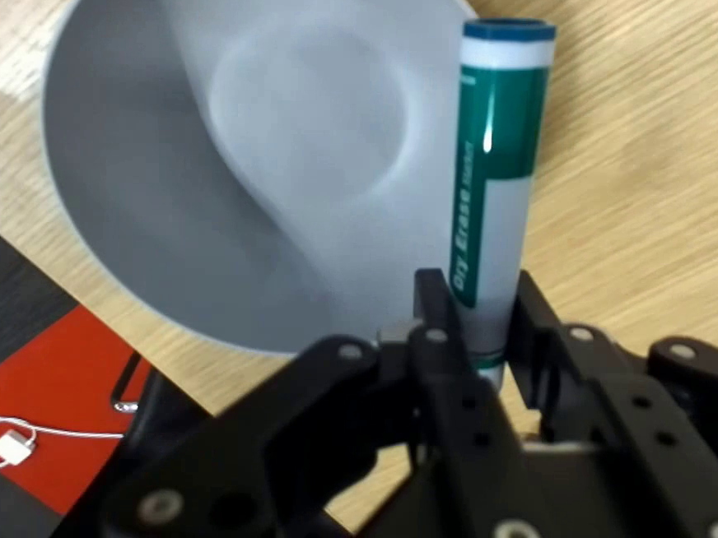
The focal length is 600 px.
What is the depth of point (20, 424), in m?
1.43
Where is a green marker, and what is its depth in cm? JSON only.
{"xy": [508, 43], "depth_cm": 11.4}
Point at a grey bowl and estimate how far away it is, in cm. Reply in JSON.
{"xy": [252, 92], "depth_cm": 26.9}
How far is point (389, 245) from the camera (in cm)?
28.5
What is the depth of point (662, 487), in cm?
7.7
